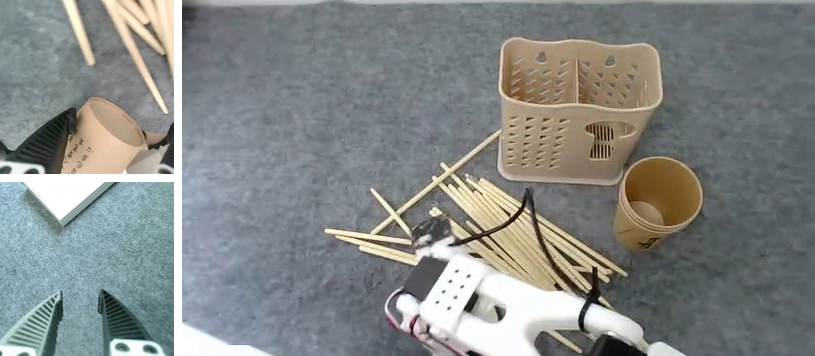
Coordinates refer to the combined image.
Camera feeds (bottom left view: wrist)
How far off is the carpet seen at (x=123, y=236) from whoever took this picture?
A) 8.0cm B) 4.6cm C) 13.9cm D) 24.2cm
D
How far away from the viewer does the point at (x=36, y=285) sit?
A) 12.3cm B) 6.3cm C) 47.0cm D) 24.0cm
D
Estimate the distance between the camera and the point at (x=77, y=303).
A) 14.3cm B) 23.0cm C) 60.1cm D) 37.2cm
B
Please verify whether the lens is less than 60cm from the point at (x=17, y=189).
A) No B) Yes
B
